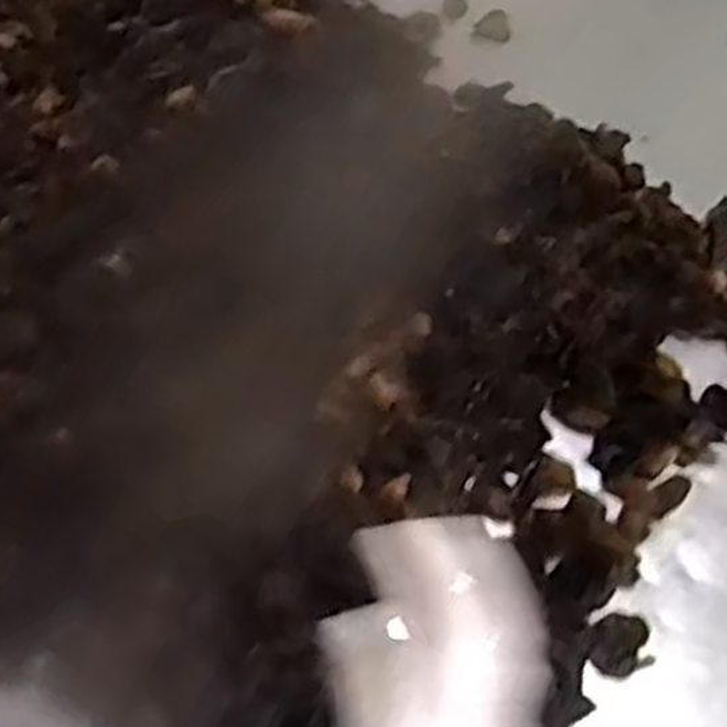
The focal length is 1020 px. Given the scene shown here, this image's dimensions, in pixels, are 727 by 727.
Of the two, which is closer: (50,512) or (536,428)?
(50,512)

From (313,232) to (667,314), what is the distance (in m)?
0.25

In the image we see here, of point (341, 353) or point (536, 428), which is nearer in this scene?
point (341, 353)

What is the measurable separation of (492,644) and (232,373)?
0.21m

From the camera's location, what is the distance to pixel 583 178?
2.579 feet

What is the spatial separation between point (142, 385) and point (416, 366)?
0.20 meters

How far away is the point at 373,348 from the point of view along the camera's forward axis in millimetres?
633

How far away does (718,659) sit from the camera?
0.66 metres

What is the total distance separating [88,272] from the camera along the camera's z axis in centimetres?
61.7

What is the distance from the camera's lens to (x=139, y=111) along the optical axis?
775mm

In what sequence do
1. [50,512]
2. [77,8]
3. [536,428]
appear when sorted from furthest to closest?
1. [77,8]
2. [536,428]
3. [50,512]

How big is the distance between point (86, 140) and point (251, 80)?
5.74 inches

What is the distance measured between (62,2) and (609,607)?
0.65 m

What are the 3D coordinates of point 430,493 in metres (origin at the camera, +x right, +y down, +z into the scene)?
(0.038, 0.079, 0.657)

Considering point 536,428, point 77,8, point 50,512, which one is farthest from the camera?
point 77,8

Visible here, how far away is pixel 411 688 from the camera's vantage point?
1.576ft

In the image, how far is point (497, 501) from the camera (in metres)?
0.68

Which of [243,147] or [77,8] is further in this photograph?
[77,8]

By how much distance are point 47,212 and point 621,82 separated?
21.70 inches

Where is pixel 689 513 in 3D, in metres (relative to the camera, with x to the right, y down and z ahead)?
(0.203, 0.094, 0.706)

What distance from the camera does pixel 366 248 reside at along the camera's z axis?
725 mm

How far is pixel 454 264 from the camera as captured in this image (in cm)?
73.9

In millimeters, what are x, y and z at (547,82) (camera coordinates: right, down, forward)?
(158, -250, 929)
